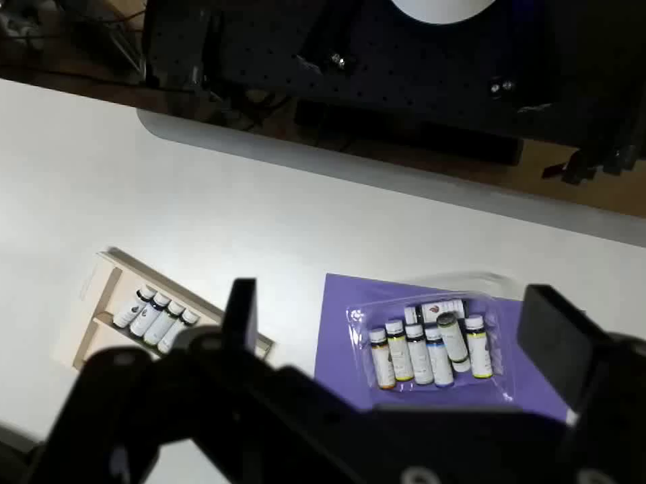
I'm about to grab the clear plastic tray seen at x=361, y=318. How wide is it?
About 5.1 inches.
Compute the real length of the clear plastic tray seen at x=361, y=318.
About 7.8 inches.
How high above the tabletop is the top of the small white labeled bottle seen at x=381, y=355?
About 0.9 inches.
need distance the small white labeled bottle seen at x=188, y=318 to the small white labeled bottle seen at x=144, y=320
About 2.6 inches.
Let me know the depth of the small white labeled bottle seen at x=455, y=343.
About 24.2 inches.
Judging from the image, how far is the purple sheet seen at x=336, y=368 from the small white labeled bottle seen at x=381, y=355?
About 2.8 inches.
